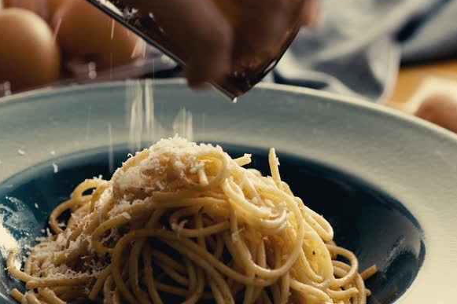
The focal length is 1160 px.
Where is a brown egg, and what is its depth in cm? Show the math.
Position in the image: (94, 35)
Edge pixels: (54, 15), (137, 57)
Apparent span = √((137 − 54)² + (57 − 15)²) = 93 px
True span ≈ 5.1 cm
Depth = focal length × true span / apparent span = 1160 × 5.1 / 93 = 63.6 cm
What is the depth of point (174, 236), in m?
0.463
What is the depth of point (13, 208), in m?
0.505
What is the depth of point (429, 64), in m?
0.759
